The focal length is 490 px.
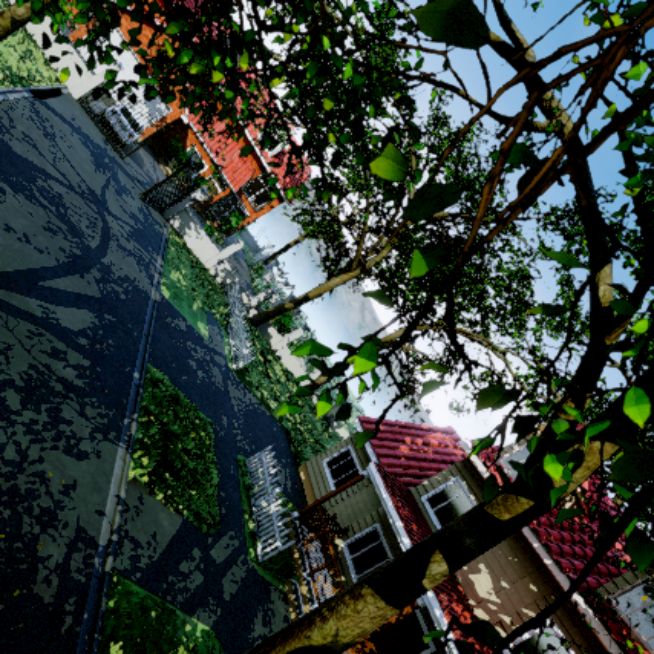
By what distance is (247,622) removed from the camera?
980cm

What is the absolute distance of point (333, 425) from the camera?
114ft

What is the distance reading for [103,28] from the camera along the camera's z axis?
522cm

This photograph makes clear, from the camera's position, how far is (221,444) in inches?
568

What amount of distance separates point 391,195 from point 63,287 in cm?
951

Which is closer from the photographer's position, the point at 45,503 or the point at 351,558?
the point at 45,503

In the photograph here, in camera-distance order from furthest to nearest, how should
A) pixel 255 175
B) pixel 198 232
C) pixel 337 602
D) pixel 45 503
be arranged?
pixel 255 175
pixel 198 232
pixel 45 503
pixel 337 602

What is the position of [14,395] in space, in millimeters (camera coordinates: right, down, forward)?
(-5020, 1138, 7964)

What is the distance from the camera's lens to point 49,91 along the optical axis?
2060cm

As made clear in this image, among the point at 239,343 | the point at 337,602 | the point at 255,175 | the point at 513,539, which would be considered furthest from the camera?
the point at 255,175

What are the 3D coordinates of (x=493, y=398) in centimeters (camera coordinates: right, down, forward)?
(78, 34, 225)

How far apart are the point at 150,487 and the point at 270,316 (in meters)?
19.4

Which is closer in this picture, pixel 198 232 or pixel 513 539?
pixel 513 539

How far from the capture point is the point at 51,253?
1217cm

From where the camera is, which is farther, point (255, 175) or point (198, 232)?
point (255, 175)

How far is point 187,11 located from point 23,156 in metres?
12.2

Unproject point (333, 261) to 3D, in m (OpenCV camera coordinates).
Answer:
(0.47, -4.55, 35.62)

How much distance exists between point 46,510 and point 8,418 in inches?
61.4

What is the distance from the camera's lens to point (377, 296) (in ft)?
6.35

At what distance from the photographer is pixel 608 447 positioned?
6605 mm

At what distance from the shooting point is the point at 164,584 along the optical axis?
8.29 m

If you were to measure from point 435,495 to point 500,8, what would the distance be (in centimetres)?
1254

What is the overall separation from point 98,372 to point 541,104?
9.89 m
